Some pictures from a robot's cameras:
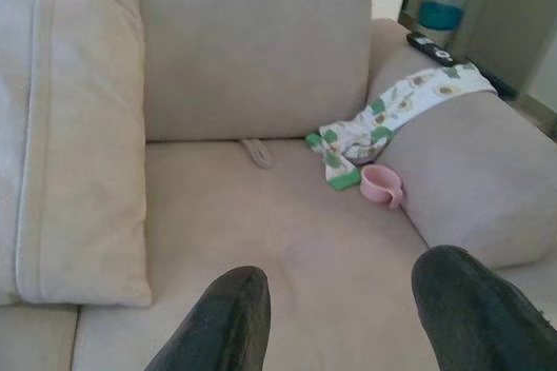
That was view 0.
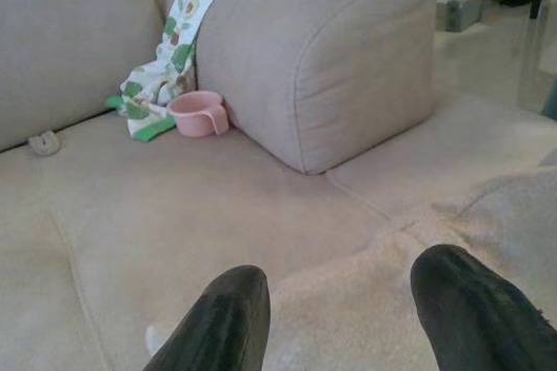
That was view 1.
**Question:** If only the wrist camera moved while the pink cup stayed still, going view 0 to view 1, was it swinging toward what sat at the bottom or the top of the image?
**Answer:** The bottom.

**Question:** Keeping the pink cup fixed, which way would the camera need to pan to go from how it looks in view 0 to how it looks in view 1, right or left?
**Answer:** Right.

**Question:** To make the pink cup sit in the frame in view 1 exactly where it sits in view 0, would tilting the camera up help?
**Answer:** Yes.

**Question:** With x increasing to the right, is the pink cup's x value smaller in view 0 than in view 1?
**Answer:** No.

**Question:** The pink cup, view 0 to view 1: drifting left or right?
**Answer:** Left.

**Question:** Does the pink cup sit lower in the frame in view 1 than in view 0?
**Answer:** No.

